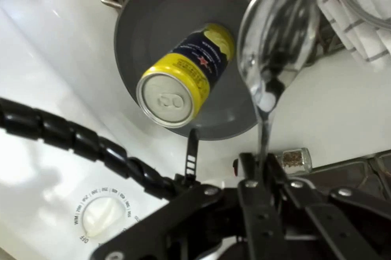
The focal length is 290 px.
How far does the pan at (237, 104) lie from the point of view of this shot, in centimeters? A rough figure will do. 38 cm from the camera.
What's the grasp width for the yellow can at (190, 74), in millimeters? Approximately 55 mm.
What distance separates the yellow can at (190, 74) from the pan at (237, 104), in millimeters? They're about 146 mm apart.
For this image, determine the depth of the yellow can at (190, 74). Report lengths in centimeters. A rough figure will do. 24 cm.
